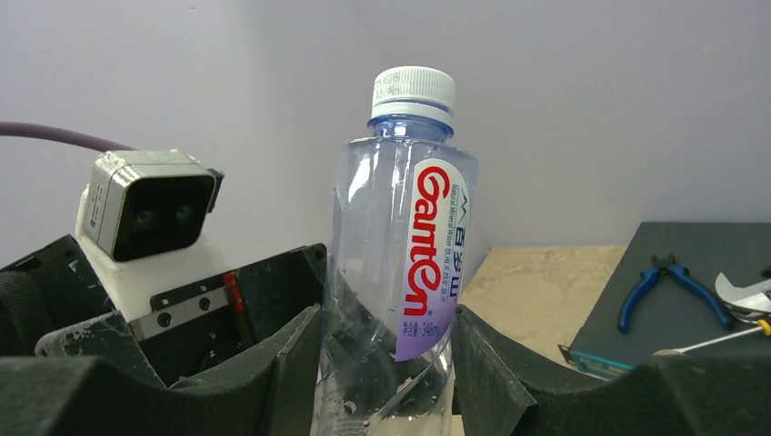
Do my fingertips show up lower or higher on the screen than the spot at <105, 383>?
higher
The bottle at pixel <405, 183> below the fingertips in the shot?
no
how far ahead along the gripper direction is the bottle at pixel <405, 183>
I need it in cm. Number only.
1.5
